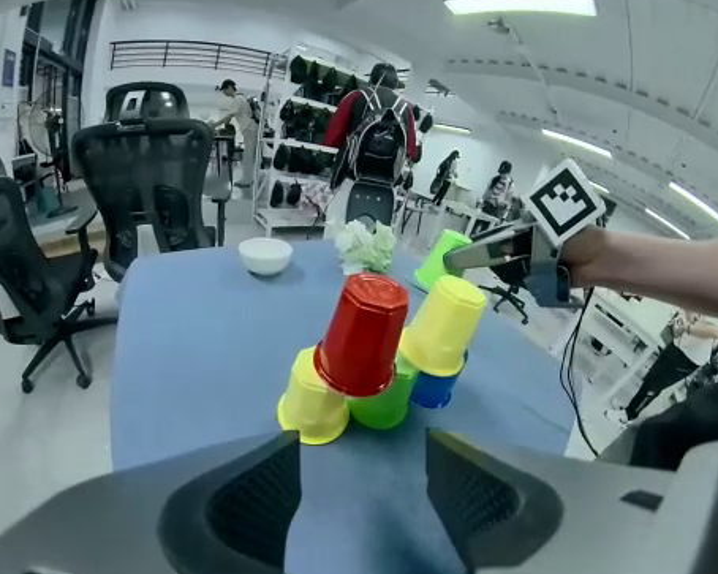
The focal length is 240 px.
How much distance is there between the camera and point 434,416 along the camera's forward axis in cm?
25.5

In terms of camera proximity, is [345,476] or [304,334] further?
[304,334]

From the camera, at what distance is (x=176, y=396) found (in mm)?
200

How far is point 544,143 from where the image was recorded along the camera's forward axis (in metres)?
3.739

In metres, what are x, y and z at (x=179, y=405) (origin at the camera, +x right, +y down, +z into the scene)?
(-0.187, 0.118, 0.193)

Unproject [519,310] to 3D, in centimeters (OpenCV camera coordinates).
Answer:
(179.5, 23.1, 236.4)

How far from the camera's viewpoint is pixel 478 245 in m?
0.271

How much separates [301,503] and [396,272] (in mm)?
517

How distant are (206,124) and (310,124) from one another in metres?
1.886

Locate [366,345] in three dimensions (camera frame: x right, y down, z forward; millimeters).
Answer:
(5, 40, 160)

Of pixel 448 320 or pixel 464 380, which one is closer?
pixel 448 320

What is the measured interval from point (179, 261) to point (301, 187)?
7.389 feet

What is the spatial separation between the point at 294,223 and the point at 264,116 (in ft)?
4.133

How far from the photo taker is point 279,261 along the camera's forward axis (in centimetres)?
42.7

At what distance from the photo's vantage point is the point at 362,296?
0.157 m

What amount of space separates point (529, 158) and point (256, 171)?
5.041 metres

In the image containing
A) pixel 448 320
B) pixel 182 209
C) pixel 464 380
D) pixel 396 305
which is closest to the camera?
pixel 396 305

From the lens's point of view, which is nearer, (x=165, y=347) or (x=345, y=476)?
(x=345, y=476)

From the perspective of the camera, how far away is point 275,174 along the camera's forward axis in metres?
2.279

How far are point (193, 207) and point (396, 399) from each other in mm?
1041

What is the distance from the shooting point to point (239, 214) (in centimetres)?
294.8

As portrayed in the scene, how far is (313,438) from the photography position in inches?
7.76

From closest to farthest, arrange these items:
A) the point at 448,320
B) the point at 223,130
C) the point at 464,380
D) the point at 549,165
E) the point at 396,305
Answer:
the point at 396,305 → the point at 448,320 → the point at 464,380 → the point at 223,130 → the point at 549,165
